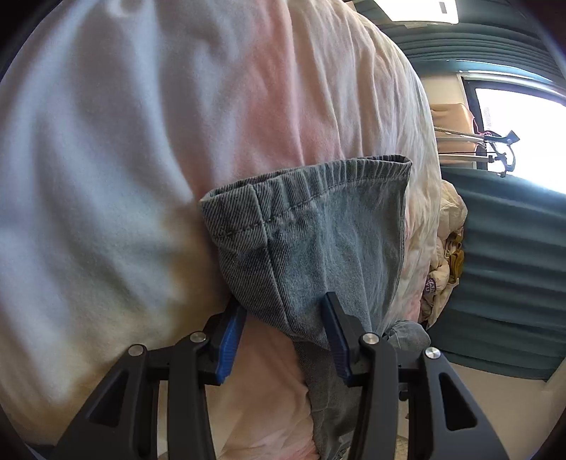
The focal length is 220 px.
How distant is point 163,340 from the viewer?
0.078 m

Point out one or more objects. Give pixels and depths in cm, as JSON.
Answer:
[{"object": "duvet", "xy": [142, 142], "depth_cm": 5.7}, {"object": "trouser leg", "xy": [310, 219], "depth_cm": 10.7}]

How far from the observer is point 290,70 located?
9.1 centimetres

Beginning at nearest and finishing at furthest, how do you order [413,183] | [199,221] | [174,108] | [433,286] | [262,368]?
[174,108] < [199,221] < [262,368] < [413,183] < [433,286]

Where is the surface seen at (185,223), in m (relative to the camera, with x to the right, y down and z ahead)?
(-0.037, -0.007, 0.078)

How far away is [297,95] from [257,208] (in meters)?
0.074

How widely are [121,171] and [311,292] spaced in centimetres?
10.1

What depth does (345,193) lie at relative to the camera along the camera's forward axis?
0.135 m

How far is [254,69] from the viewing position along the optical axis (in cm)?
7.7

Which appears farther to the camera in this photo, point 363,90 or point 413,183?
point 413,183

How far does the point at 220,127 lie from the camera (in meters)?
0.077

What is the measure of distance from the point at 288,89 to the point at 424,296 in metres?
1.244

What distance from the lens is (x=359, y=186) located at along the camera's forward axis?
14.2cm

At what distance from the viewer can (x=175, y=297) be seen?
3.16 inches

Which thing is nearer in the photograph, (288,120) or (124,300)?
(124,300)

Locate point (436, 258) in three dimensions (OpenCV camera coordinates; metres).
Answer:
(0.794, 0.085, 0.912)

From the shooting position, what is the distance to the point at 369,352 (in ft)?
0.226

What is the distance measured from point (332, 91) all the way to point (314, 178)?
0.078m
